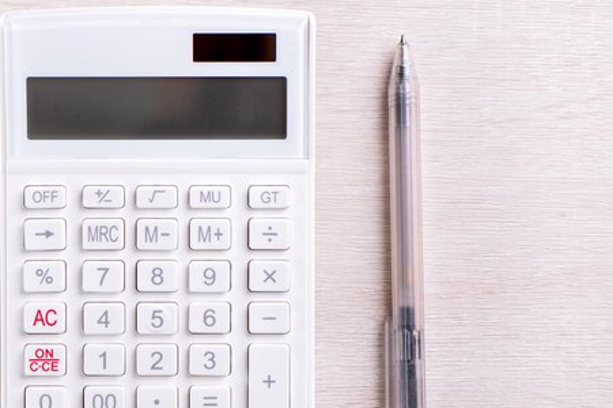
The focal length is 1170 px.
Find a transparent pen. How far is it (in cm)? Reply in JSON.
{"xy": [405, 257], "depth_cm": 40.8}
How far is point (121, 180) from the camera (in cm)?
40.1
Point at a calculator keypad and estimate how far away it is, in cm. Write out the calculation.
Pixel: (158, 301)
Edges: (25, 301), (288, 301)
Size in pixels = 288 - 25 = 263 px
True size ≈ 9.0 cm
Depth = focal length · true size / size in pixels = 1170 · 9.0 / 263 = 40.0 cm
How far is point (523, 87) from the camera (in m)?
0.419
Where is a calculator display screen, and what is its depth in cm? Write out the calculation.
Pixel: (156, 108)
Edges: (29, 108), (284, 108)
Size in pixels = 284 - 29 = 255 px
True size ≈ 8.8 cm
Depth = focal length · true size / size in pixels = 1170 · 8.8 / 255 = 40.4 cm
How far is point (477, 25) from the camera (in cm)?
41.9
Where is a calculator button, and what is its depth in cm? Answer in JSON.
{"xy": [268, 381], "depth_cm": 39.8}
